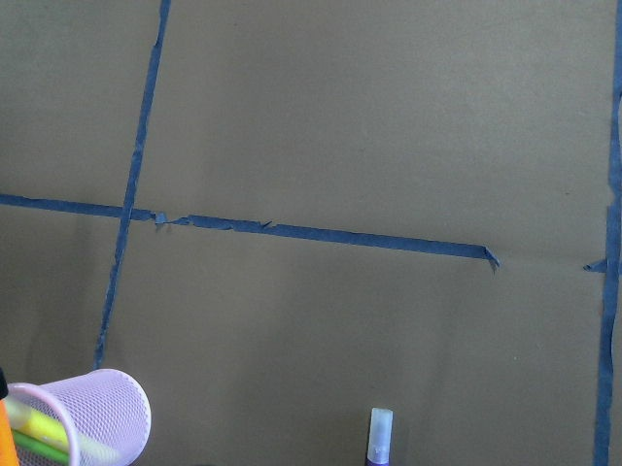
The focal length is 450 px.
Estimate the distance from the camera to the surface at (221, 146).
A: 0.40 meters B: 0.87 meters C: 4.13 meters D: 1.89 meters
=> A
Which sits in front relative to the camera, the surface at (18, 109) or the surface at (526, 19)?
A: the surface at (526, 19) B: the surface at (18, 109)
=> A
Tell me the distance from the viewpoint to the surface at (553, 374).
A: 0.16 meters B: 0.33 meters C: 1.34 meters D: 0.66 meters
=> B
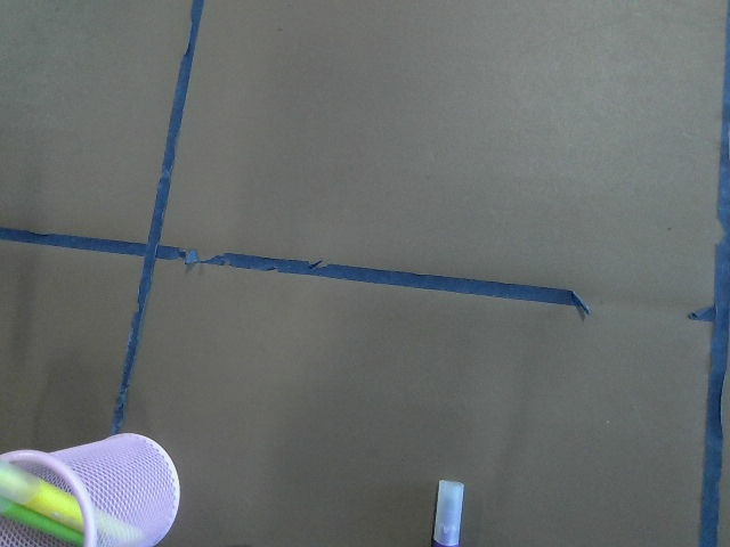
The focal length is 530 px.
Estimate the distance from the camera to the surface at (649, 299).
A: 0.34 meters B: 0.67 meters
=> A
Tell me the distance from the viewpoint to the surface at (387, 86).
A: 2.92 meters B: 0.77 meters C: 0.39 meters D: 1.50 meters
=> C
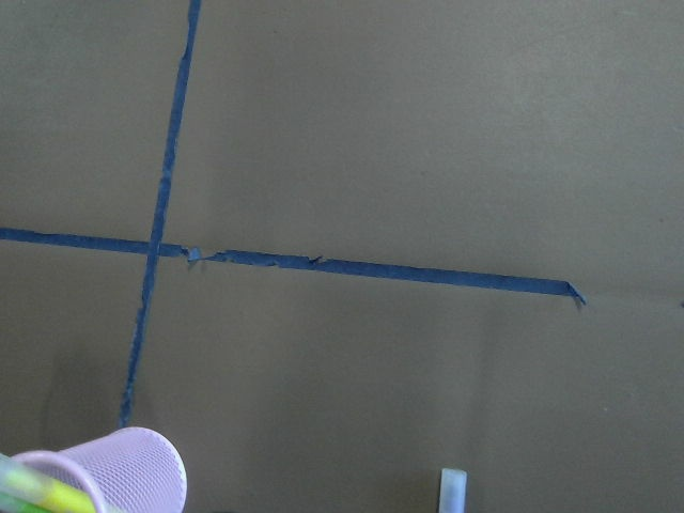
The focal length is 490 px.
Estimate the distance from the camera to the surface at (323, 397).
A: 0.21 meters B: 0.59 meters C: 0.13 meters D: 0.35 meters
=> D
Tell me the distance from the viewpoint to the surface at (633, 259).
A: 0.17 meters B: 0.33 meters C: 0.66 meters
=> B
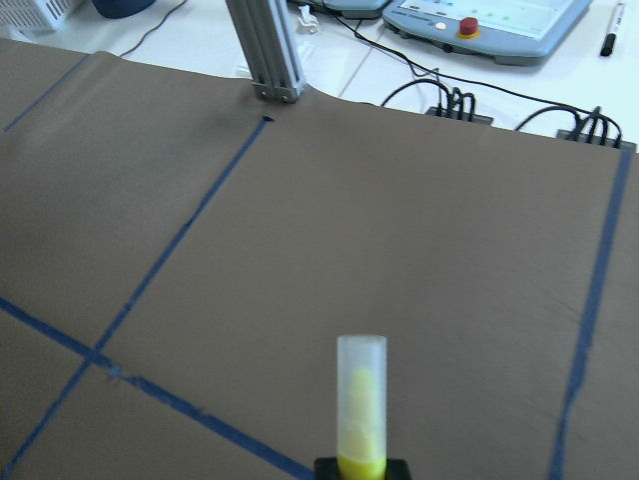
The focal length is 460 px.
Estimate the distance from the camera to the surface at (11, 67).
A: 1.34 meters B: 2.23 meters C: 0.81 meters D: 3.71 meters
=> C
Tell me the distance from the viewpoint to the surface at (283, 236).
A: 0.14 meters B: 0.21 meters C: 0.48 meters D: 0.32 meters
=> C
